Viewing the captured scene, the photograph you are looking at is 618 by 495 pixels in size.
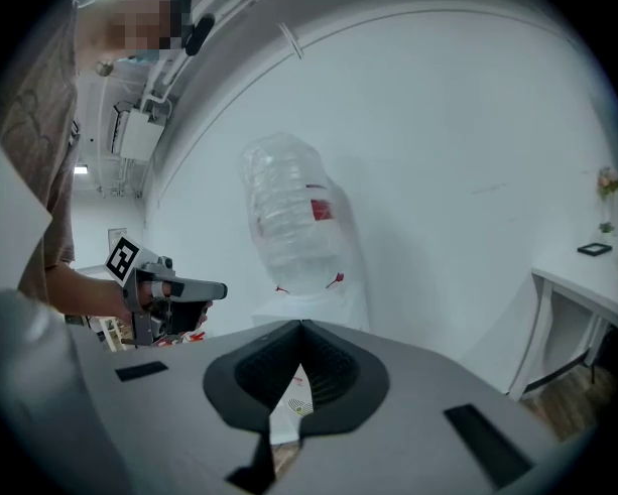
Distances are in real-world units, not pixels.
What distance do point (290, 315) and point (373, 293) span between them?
1.115 feet

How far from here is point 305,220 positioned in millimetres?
383

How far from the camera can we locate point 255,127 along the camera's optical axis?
2.314 feet

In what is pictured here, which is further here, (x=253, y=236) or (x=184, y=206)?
(x=184, y=206)

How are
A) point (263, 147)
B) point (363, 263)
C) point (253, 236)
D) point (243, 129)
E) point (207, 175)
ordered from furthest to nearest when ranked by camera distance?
point (207, 175)
point (243, 129)
point (363, 263)
point (253, 236)
point (263, 147)

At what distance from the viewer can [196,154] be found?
1.041 meters

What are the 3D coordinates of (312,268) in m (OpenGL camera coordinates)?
(0.008, -0.057, -0.405)

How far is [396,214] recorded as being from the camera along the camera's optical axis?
0.481 meters

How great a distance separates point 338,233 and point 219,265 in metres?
0.909

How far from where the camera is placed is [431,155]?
0.394 metres

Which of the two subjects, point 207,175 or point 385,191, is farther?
point 207,175

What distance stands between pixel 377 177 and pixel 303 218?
33.1 centimetres

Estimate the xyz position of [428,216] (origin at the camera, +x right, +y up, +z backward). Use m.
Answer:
(0.404, 0.103, -0.432)

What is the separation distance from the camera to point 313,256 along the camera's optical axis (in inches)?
15.45

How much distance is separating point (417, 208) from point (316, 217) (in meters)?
0.359

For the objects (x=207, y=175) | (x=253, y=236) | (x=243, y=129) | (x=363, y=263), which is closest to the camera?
(x=253, y=236)

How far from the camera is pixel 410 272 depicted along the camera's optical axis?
0.480m

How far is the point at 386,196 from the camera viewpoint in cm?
48.7

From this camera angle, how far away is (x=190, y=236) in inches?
46.25

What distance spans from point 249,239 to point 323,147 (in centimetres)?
58.6

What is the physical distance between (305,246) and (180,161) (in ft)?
6.151

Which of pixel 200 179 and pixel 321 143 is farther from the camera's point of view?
pixel 200 179

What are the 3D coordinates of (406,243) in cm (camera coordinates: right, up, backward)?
(33.8, 1.3, -47.7)
